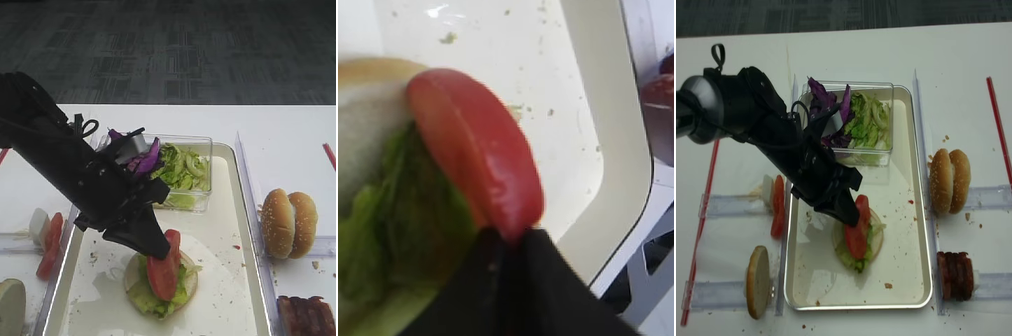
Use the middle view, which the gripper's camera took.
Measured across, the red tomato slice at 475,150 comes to 2.3 cm.
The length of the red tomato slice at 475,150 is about 4.9 cm.
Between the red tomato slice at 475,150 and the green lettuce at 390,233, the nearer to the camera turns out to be the red tomato slice.
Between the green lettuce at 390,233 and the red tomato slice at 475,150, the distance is 3.9 cm.
